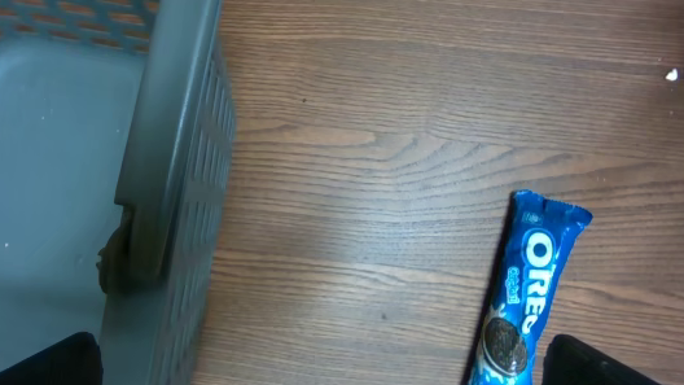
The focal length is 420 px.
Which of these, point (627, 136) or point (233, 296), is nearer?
point (233, 296)

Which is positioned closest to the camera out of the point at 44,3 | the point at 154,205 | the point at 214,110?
the point at 154,205

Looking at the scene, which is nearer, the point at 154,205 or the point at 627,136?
the point at 154,205

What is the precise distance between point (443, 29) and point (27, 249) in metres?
0.44

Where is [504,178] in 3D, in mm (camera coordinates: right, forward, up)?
(154, 409, 13)

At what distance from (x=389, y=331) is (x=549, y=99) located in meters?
0.27

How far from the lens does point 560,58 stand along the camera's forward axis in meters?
0.42

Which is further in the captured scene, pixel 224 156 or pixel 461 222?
pixel 461 222

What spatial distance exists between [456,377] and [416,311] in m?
0.07

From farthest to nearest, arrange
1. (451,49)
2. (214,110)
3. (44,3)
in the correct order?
(451,49), (44,3), (214,110)

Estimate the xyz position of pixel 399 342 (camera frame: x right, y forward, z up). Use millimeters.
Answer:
(53, 391, -141)

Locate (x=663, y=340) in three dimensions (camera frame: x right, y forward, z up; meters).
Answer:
(0.306, 0.411, -0.141)

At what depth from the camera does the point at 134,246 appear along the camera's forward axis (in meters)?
0.15

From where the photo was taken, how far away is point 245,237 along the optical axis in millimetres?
387

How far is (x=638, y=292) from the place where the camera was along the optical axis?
41.2cm

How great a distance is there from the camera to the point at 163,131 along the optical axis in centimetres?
14.9

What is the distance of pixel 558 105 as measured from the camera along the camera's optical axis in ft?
1.37

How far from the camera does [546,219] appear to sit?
377 millimetres

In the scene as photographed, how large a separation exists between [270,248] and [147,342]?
0.24 meters

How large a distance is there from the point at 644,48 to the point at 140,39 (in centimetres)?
46.8

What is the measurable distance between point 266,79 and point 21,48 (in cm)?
22.6

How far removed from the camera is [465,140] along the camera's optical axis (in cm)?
40.9

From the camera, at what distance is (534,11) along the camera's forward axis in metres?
0.42
